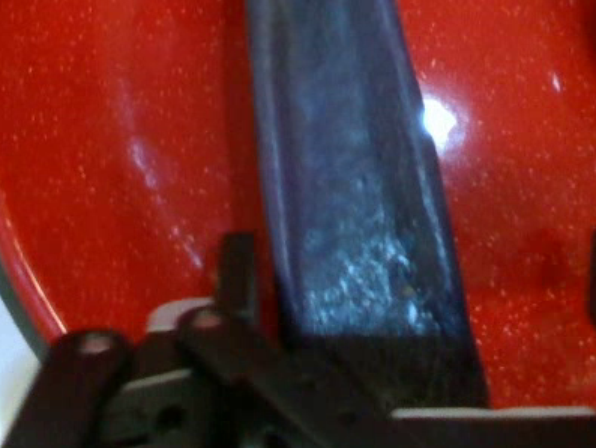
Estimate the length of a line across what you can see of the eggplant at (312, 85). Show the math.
Physical size ≈ 3.5 cm
Edge pixels: (255, 96), (412, 67)
Size in pixels = √((412 - 255)² + (96 - 67)²) = 160 px
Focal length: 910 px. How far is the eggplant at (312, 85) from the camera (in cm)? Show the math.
Depth = focal length × physical size / size in pixels = 910 × 3.5 / 160 = 19.9 cm
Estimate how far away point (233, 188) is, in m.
0.22
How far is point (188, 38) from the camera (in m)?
0.22
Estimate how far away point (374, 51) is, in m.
0.20
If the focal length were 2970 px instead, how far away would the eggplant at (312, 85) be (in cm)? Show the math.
Depth = focal length × physical size / size in pixels = 2970 × 3.5 / 160 = 65.0 cm
